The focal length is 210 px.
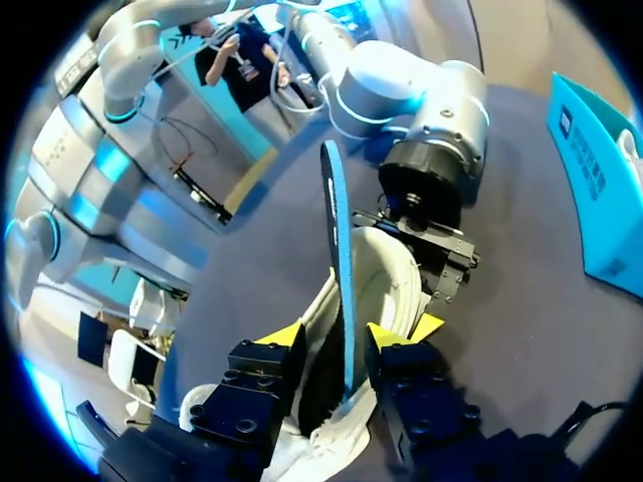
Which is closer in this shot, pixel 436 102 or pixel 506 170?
pixel 436 102

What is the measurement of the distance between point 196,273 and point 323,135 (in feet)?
2.076

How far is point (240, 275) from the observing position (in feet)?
1.101

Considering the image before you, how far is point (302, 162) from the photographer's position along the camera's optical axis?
42.7cm

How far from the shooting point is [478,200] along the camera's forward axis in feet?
0.765

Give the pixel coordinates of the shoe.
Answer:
(387,286)

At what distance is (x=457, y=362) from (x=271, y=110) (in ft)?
4.501

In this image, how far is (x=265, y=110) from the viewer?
101.4cm

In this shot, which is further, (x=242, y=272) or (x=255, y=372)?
(x=242, y=272)

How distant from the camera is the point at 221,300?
32.7 cm

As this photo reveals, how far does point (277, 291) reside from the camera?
29.0 cm

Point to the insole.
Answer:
(337, 231)

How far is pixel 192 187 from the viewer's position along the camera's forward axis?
3.272ft

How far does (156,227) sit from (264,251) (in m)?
0.459

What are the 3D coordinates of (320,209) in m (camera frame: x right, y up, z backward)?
(-0.024, 0.060, -0.333)

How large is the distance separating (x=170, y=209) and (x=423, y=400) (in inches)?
30.35

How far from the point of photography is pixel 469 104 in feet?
0.536

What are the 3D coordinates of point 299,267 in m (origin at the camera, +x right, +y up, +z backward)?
(-0.051, -0.029, -0.294)

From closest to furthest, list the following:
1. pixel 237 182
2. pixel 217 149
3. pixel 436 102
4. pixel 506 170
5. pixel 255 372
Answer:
pixel 255 372, pixel 436 102, pixel 506 170, pixel 217 149, pixel 237 182
